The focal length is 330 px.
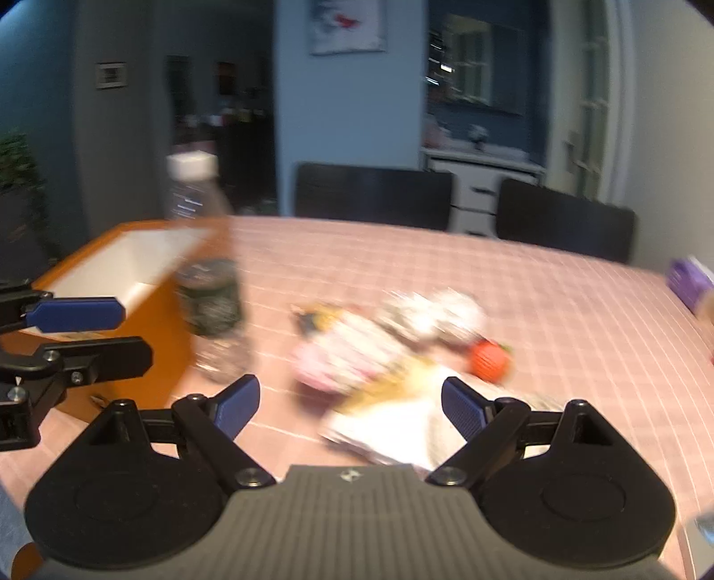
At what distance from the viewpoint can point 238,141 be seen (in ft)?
9.370

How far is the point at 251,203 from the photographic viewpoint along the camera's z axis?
128.56 inches

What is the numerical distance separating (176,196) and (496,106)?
2510mm

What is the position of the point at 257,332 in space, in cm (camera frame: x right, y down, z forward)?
(-12.3, 4.0, 41.1)

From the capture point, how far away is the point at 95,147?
1.588 metres

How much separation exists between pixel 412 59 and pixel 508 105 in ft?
3.013

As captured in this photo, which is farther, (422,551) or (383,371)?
(383,371)

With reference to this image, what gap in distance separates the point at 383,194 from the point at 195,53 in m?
2.979

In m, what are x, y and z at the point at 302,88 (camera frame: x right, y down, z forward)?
(-0.324, -1.316, 1.752)

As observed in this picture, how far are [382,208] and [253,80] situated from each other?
12.367 feet

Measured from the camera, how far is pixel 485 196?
1865 mm

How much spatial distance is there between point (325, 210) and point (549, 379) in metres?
0.646

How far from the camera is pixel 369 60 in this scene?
1582 mm

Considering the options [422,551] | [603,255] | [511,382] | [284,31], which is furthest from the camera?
[284,31]

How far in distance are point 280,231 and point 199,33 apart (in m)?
3.088

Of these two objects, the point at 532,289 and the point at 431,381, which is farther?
the point at 532,289

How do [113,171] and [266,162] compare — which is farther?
[266,162]

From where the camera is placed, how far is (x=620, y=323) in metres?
0.419

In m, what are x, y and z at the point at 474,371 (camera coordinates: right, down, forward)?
(0.129, 0.076, 0.337)

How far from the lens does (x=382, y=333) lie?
29.2 cm

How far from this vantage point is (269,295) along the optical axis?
19.37 inches

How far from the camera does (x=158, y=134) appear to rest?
85.81 inches

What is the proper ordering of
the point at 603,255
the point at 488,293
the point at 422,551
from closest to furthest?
the point at 422,551 < the point at 488,293 < the point at 603,255
